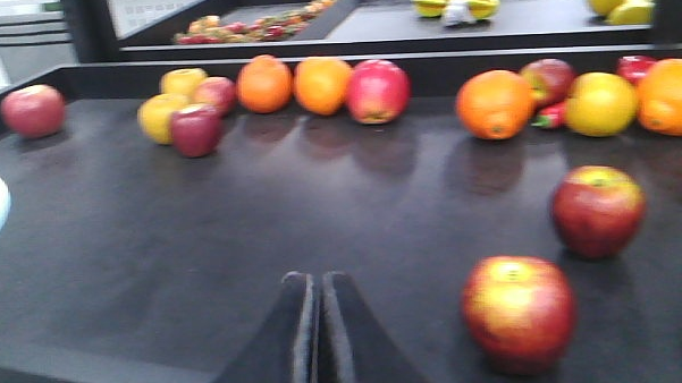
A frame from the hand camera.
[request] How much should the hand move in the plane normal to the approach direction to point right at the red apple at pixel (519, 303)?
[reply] 139 millimetres to the right, then 145 millimetres down
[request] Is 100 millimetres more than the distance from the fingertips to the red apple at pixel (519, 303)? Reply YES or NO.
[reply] NO
